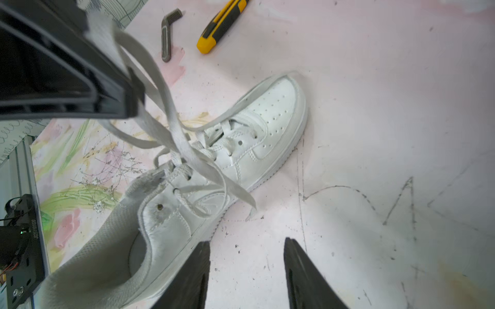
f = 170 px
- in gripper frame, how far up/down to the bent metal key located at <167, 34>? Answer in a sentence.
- The TCP, moving up or down in the end effector's frame to center on the bent metal key located at <167, 34>, needs to go 13.0 cm up.
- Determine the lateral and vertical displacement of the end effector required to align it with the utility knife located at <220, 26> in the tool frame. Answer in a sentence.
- Aligning the claw with the utility knife located at <220, 26> in the tool frame takes 4.6 cm to the left and 13.5 cm up.
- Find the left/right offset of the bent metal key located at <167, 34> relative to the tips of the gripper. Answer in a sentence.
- Measured sideways from the fingers, the position of the bent metal key located at <167, 34> is 16.8 cm to the left.
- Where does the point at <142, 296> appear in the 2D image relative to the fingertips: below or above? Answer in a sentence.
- In the 2D image, the point at <142, 296> is below the fingertips.
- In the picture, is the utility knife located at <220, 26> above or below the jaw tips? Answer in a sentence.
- The utility knife located at <220, 26> appears above the jaw tips in the picture.
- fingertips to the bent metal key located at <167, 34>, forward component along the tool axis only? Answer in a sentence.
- Counting only the direction the gripper points, the bent metal key located at <167, 34> is ahead of the jaw tips by 36.7 cm.
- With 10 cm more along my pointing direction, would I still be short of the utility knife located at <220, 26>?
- yes
